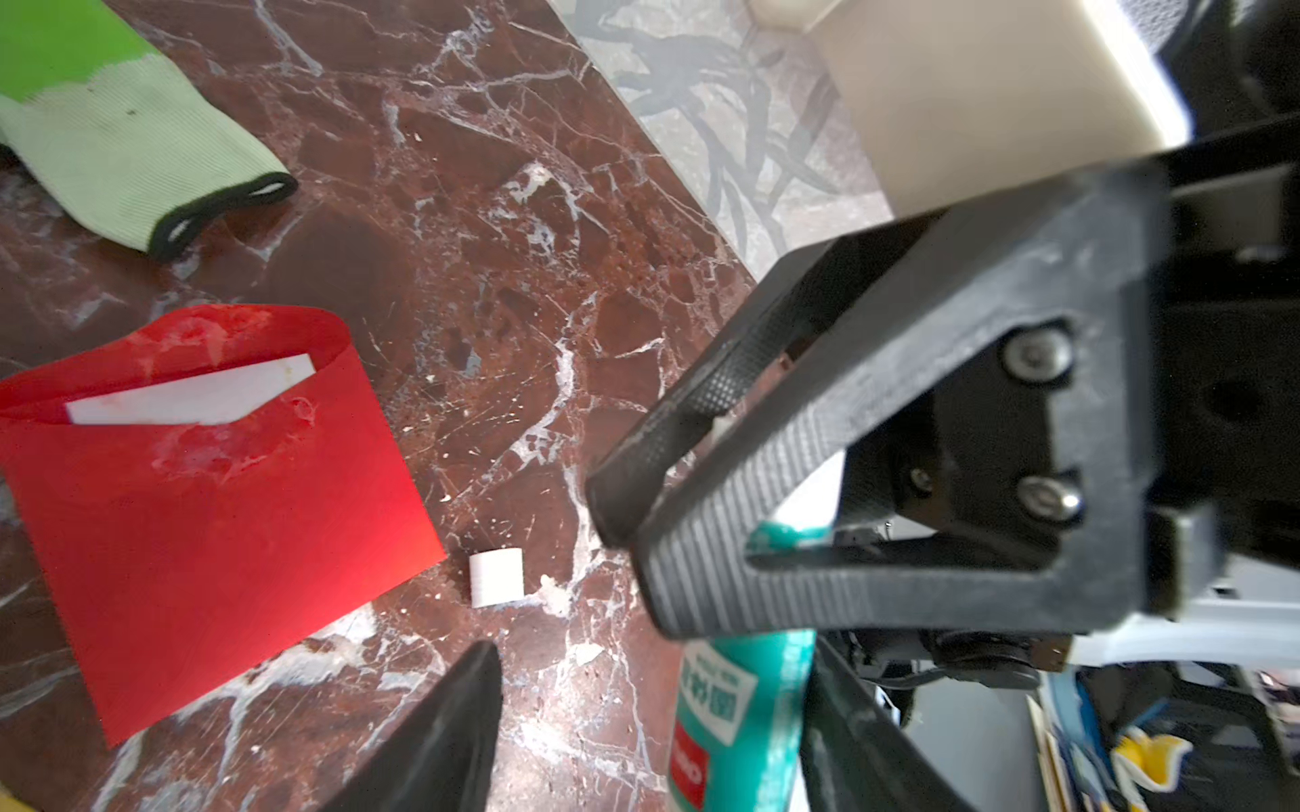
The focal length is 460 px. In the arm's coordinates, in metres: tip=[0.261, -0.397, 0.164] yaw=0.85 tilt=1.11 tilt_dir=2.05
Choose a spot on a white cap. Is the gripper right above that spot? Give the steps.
White cap: pixel (495, 576)
Spot straight below the gripper: (647, 661)
Offset right in the image ~ 0.009 m, ignoring height (the point only appears left of the landing spot because of the viewpoint)
Offset up in the image ~ 0.036 m
Image right, in the arm's axes = (cos(yaw), sin(yaw)) = (cos(0.85), sin(0.85)) = (0.660, 0.751)
Image up, in the arm's axes = (-sin(yaw), cos(yaw)) = (-0.751, 0.660)
Move = offset right * image right + offset up * image up = 0.009 * (0.660, 0.751) + 0.036 * (-0.751, 0.660) = (-0.021, 0.031) m
New position = tip + move = (0.261, -0.397) + (-0.021, 0.031) = (0.240, -0.366) m
Length of the move = sqrt((-0.021)**2 + 0.031**2) = 0.037 m
Lined up (within 0.02 m)? 0.037 >= 0.02, so no
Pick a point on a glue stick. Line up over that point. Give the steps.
Glue stick: pixel (739, 710)
Spot straight below the gripper: (647, 661)
Offset right in the image ~ 0.002 m
Offset up in the image ~ -0.007 m
Image right, in the arm's axes = (cos(yaw), sin(yaw)) = (cos(0.85), sin(0.85)) = (0.660, 0.751)
Image up, in the arm's axes = (-sin(yaw), cos(yaw)) = (-0.751, 0.660)
Move = offset right * image right + offset up * image up = 0.002 * (0.660, 0.751) + (-0.007) * (-0.751, 0.660) = (0.007, -0.003) m
New position = tip + move = (0.261, -0.397) + (0.007, -0.003) = (0.268, -0.400) m
Length of the move = sqrt(0.007**2 + (-0.003)**2) = 0.008 m
Lined up before the move (within 0.02 m)? 0.008 < 0.02, so yes
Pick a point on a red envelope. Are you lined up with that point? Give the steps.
Red envelope: pixel (210, 505)
Spot straight below the gripper: (647, 661)
Offset right in the image ~ -0.099 m
Offset up in the image ~ 0.051 m
Image right, in the arm's axes = (cos(yaw), sin(yaw)) = (cos(0.85), sin(0.85)) = (0.660, 0.751)
Image up, in the arm's axes = (-sin(yaw), cos(yaw)) = (-0.751, 0.660)
Move = offset right * image right + offset up * image up = -0.099 * (0.660, 0.751) + 0.051 * (-0.751, 0.660) = (-0.104, -0.041) m
New position = tip + move = (0.261, -0.397) + (-0.104, -0.041) = (0.157, -0.438) m
Length of the move = sqrt((-0.104)**2 + (-0.041)**2) = 0.112 m
Lined up (within 0.02 m)? 0.112 >= 0.02, so no
